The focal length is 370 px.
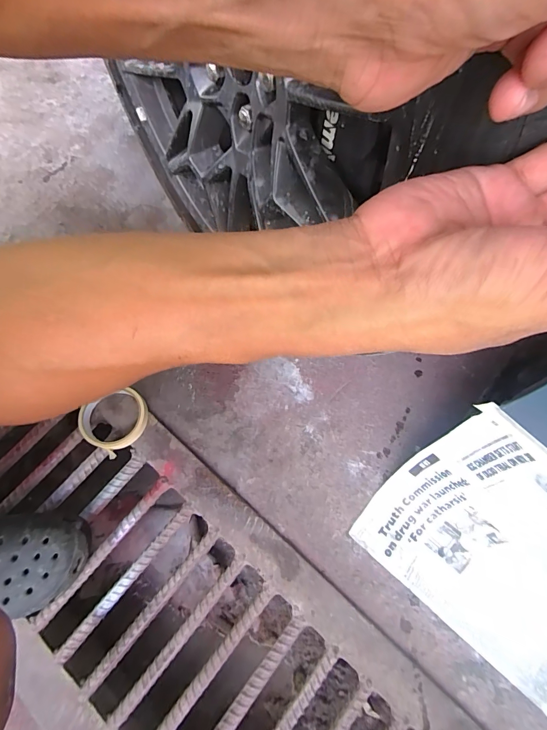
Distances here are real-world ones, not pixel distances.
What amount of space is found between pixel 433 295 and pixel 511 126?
0.10m

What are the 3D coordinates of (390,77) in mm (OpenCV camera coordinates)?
(37, -90, 115)

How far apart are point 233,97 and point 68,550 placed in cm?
55.3

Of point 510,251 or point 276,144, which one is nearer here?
point 510,251

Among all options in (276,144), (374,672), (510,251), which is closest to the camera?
(510,251)

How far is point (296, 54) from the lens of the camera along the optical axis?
0.11 metres

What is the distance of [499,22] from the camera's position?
0.09 meters

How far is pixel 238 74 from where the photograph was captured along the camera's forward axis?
0.38 meters

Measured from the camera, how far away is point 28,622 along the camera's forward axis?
0.44 m

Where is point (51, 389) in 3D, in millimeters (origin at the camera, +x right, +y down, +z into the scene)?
(-110, 12, 181)

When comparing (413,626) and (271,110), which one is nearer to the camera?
(271,110)

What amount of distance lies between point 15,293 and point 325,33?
0.517 feet

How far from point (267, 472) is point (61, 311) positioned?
400mm

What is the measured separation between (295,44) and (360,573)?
526mm

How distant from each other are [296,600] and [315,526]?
0.294 feet

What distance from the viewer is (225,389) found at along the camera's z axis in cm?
55.7

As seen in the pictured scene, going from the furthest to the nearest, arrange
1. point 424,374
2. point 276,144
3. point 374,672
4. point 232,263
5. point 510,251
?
point 424,374, point 374,672, point 276,144, point 232,263, point 510,251

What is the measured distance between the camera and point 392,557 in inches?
18.92

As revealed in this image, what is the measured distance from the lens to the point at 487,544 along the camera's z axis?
460 mm

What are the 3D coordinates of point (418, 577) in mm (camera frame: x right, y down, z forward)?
(189, 277, 476)

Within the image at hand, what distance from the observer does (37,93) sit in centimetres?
83.2

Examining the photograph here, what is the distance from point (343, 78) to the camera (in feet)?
0.38

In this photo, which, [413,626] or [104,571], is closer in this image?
[413,626]
